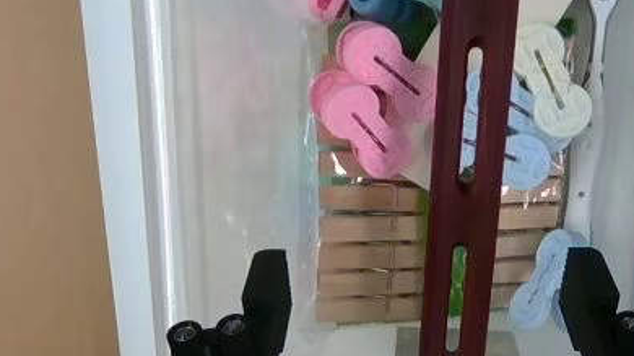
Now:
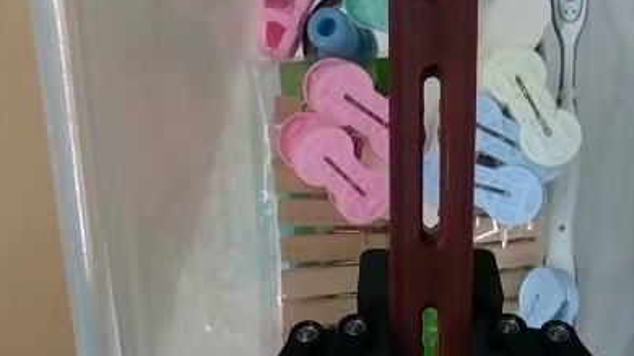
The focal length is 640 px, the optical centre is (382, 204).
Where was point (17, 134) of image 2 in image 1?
out of view
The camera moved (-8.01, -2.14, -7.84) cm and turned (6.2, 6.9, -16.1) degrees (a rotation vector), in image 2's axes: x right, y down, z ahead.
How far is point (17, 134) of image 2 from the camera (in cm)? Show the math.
In image 1: out of view, so can't triangulate
Depth by eye ≈ 45.9 cm
